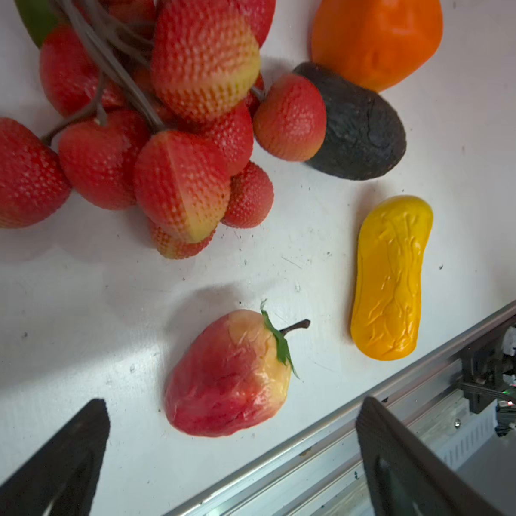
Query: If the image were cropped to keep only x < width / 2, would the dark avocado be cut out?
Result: yes
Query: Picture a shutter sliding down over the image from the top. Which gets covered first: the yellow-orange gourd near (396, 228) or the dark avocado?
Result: the dark avocado
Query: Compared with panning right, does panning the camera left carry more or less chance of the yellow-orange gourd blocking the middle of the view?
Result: less
